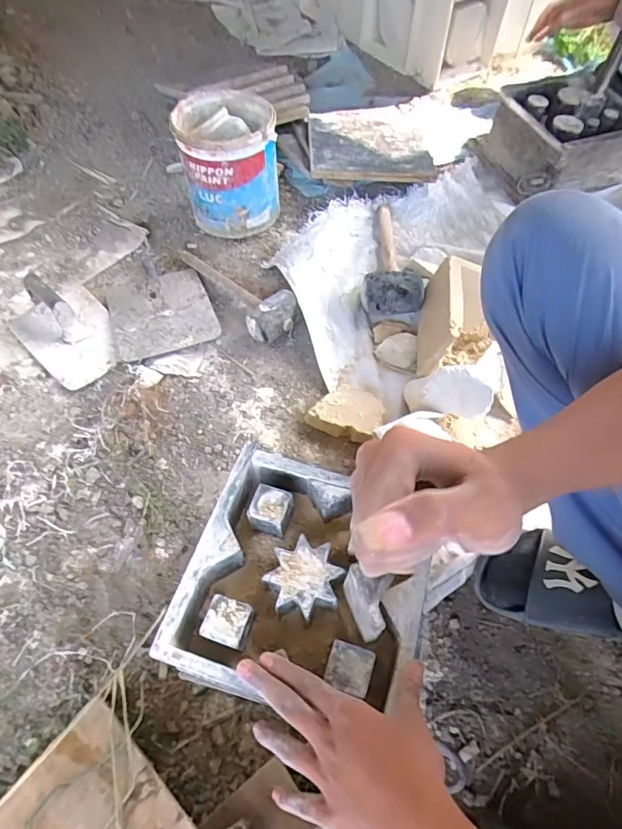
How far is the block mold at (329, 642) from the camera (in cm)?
49.4
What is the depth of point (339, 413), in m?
0.706
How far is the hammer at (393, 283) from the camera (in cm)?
88.0
